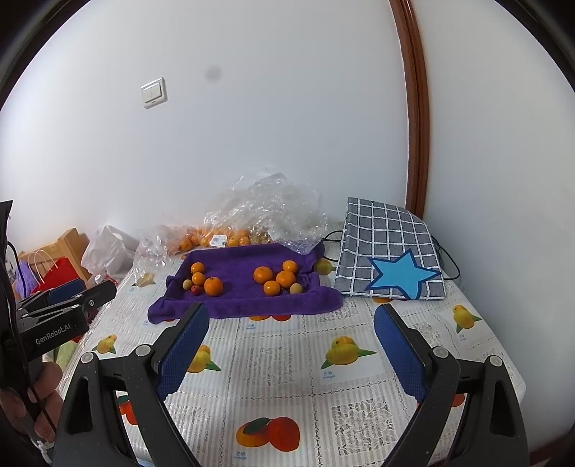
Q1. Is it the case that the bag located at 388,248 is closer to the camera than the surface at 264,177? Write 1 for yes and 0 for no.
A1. 1

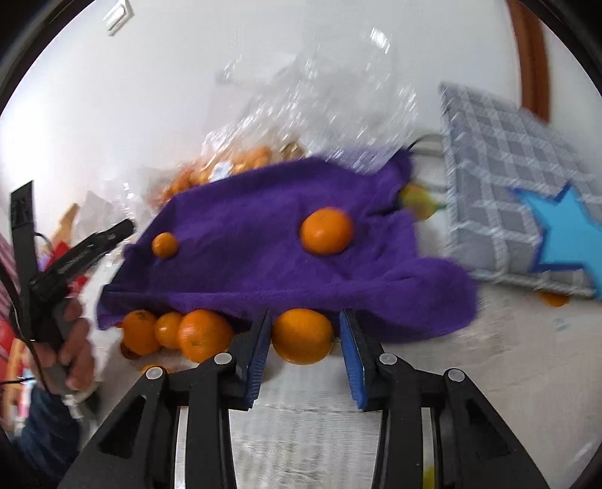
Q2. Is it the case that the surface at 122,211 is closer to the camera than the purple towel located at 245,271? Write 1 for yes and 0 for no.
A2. 0

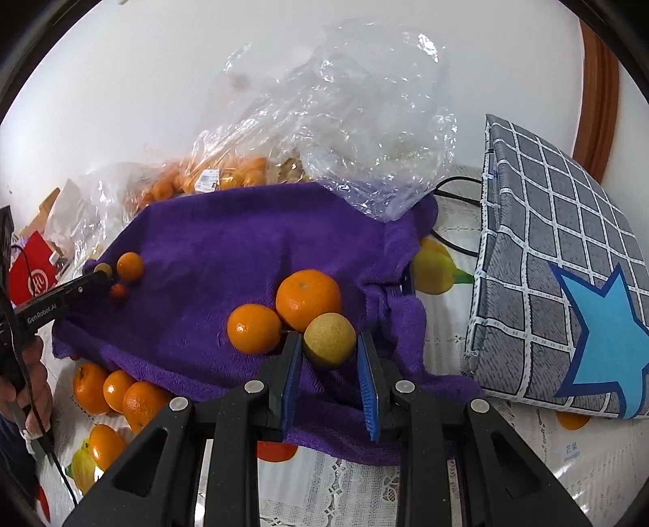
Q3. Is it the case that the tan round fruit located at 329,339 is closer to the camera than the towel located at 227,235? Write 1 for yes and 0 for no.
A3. 1

